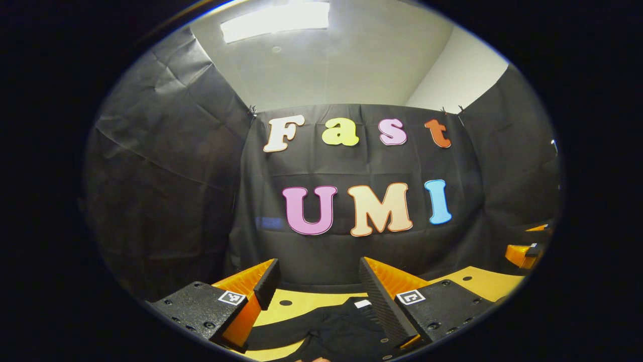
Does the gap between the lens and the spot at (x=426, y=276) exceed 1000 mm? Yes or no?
No

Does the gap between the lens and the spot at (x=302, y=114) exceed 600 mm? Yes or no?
Yes

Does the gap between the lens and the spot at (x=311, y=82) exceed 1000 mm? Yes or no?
Yes

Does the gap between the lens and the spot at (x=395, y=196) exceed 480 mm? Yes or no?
Yes

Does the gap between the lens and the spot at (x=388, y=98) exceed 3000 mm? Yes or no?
No

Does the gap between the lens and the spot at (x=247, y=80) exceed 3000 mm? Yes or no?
No

